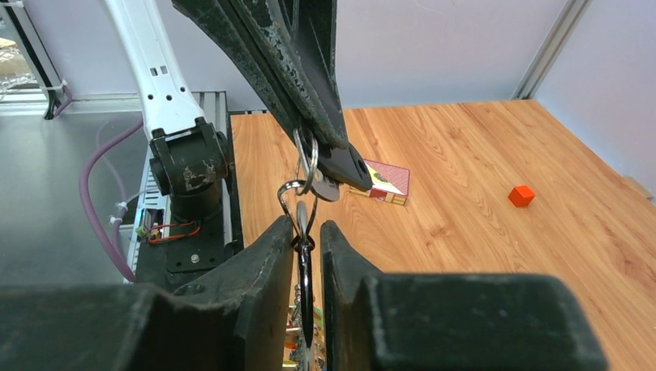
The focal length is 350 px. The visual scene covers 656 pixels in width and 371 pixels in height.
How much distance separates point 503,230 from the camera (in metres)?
0.539

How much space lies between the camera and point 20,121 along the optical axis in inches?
22.83

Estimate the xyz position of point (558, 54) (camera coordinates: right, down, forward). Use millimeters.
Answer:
(518, -295, 784)

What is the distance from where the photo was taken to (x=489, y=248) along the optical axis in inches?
20.17

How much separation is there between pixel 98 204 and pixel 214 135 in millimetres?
233

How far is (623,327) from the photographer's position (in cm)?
44.9

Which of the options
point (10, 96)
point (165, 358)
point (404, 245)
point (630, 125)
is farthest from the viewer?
point (630, 125)

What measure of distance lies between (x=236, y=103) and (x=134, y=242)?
15.10 inches

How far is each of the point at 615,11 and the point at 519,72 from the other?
199 mm

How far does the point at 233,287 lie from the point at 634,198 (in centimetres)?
79.1

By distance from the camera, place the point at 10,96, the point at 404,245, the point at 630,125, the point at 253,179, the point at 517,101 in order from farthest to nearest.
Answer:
the point at 517,101
the point at 630,125
the point at 10,96
the point at 253,179
the point at 404,245

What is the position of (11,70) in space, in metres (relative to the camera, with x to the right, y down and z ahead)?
(-0.609, -0.221, 0.647)

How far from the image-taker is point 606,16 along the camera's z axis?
2.236 ft

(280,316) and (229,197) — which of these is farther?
(229,197)

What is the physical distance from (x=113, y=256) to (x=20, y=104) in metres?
0.448

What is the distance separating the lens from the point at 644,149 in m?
0.643

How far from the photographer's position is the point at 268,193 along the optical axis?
1.761 feet

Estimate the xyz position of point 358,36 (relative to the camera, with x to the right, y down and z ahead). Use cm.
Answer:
(6.0, -29.3, 67.8)

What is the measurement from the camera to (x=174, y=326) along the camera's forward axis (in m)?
0.037

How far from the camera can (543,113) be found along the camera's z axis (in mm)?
792

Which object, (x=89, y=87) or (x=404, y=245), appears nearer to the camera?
(x=404, y=245)

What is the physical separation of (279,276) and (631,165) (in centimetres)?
82.0

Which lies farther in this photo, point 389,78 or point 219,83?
point 389,78
